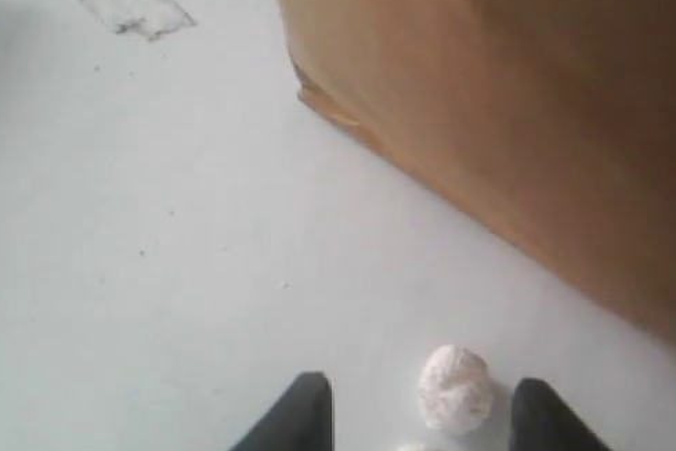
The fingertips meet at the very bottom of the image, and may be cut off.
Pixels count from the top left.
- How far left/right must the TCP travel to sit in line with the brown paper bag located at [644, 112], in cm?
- 3.1 cm to the right.
